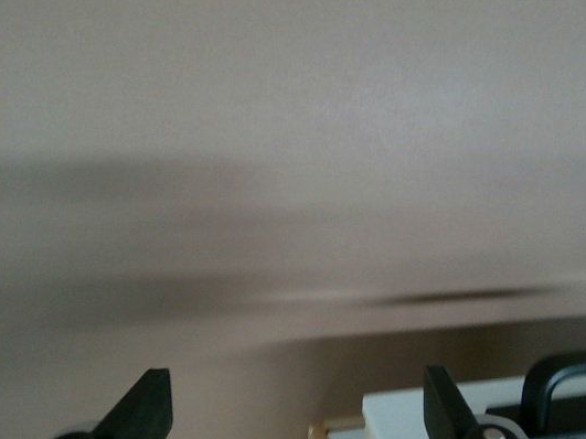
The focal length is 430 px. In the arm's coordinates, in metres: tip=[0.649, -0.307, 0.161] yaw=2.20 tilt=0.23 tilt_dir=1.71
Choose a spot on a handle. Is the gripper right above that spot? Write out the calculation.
Handle: pixel (550, 371)
Going straight down, the gripper lands at: (267, 252)
Offset right in the image ≈ 0.131 m
Offset up in the image ≈ -0.031 m
Image right, in the arm's axes = (cos(yaw), sin(yaw)) = (cos(2.20), sin(2.20)) = (-0.589, 0.808)
Image up, in the arm's axes = (-sin(yaw), cos(yaw)) = (-0.808, -0.589)
Move = offset right × image right + offset up × image up = 0.131 × (-0.589, 0.808) + (-0.031) × (-0.808, -0.589) = (-0.052, 0.124) m
New position = tip + move = (0.649, -0.307) + (-0.052, 0.124) = (0.597, -0.183) m
Distance to move = √((-0.052)² + 0.124²) = 0.134 m
Lined up (within 0.02 m)? 0.134 ≥ 0.02, so no
